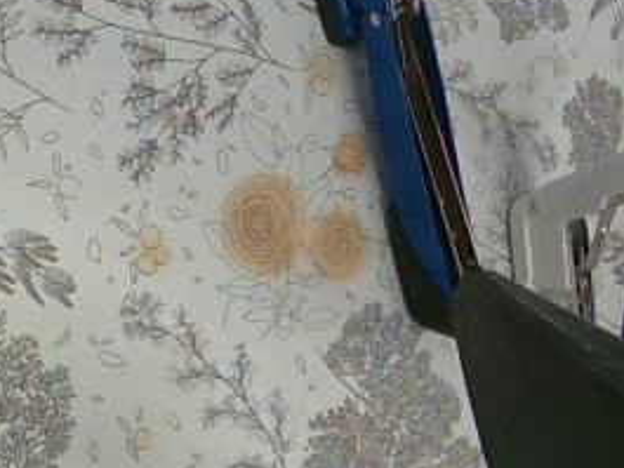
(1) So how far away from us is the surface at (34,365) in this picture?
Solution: About 30.0 cm.
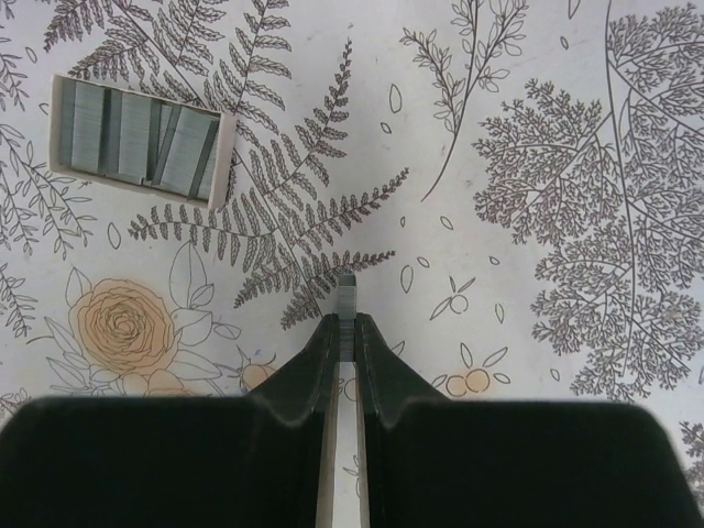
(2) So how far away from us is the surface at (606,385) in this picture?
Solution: About 15.9 cm.
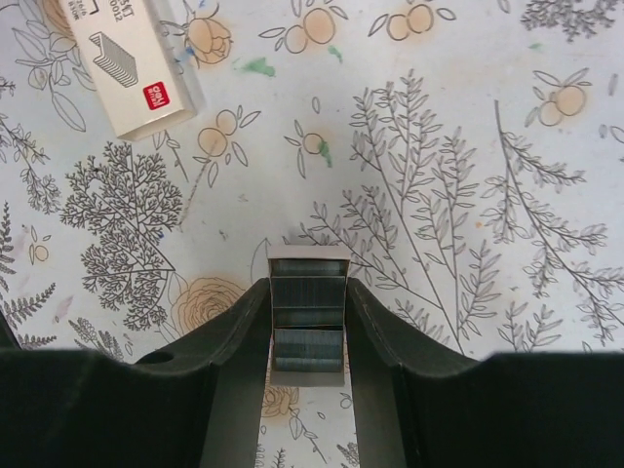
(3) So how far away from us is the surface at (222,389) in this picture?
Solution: About 6.6 cm.
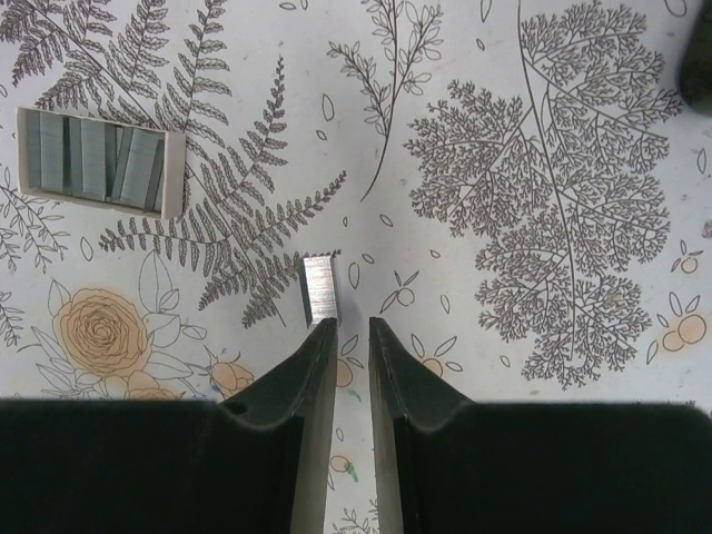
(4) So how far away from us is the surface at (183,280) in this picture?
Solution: About 17.0 cm.
